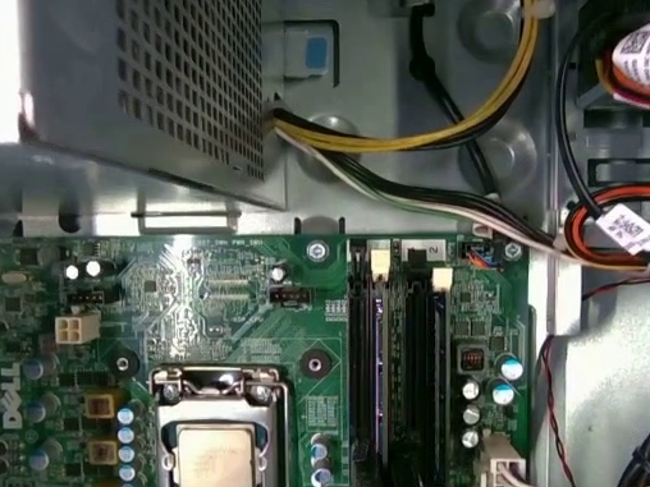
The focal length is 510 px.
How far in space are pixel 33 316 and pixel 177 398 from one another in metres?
0.066

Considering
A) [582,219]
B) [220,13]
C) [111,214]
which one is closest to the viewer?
[220,13]

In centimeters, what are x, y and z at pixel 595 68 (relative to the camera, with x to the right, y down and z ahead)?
(8.6, -5.6, 15.8)

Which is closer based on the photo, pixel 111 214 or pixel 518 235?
pixel 518 235

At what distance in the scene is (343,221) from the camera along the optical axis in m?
0.199

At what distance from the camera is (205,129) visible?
10.9 cm

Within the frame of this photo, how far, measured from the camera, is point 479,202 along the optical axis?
182 mm

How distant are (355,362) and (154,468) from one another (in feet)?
0.295

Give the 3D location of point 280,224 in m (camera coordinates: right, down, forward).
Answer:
(-0.017, -0.007, 0.200)

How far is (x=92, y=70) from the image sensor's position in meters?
0.064

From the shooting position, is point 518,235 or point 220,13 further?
point 518,235

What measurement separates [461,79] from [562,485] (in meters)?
0.163

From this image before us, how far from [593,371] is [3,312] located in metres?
0.235

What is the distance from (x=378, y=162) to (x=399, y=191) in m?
0.016

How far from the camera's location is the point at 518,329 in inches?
7.26

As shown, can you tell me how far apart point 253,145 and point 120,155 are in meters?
0.084

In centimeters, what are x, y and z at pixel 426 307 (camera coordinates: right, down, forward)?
(3.6, 2.3, 17.6)

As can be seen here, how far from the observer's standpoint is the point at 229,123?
0.421 feet

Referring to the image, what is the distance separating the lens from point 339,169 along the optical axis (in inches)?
7.13

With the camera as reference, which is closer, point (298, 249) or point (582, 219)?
point (582, 219)

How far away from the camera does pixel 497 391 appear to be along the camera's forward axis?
0.177m

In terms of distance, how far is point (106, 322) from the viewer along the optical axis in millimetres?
199

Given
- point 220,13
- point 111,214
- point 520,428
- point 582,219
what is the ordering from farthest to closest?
point 111,214, point 520,428, point 582,219, point 220,13
